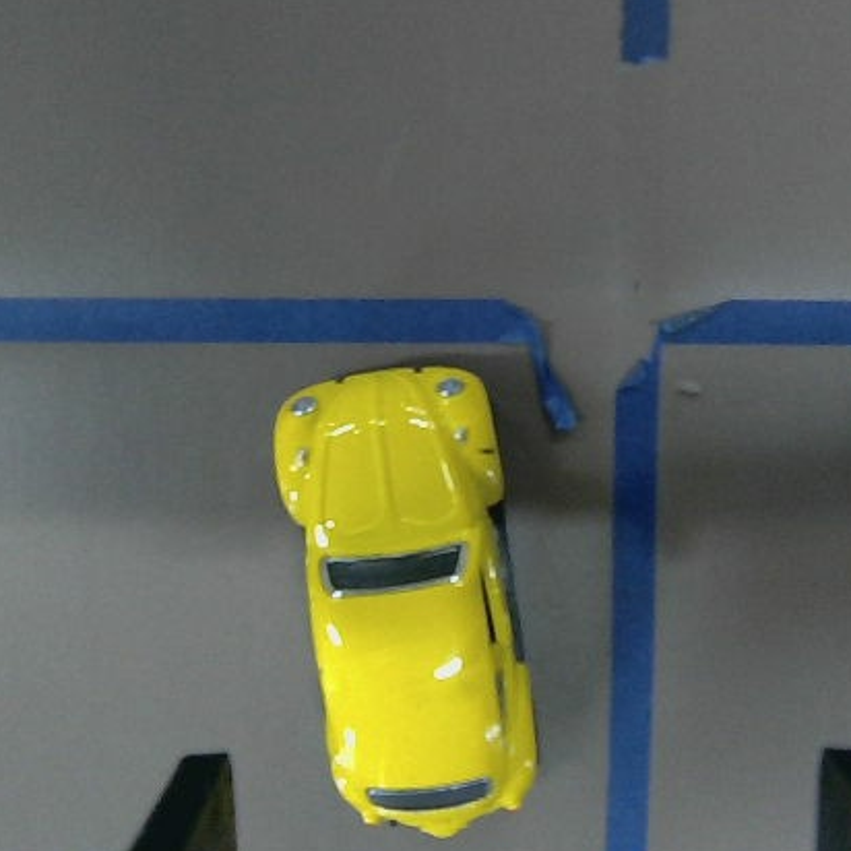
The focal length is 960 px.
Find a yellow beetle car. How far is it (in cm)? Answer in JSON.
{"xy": [389, 463], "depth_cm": 19.9}
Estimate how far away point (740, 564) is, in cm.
22.3
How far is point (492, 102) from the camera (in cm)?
20.9
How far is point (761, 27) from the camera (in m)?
0.205
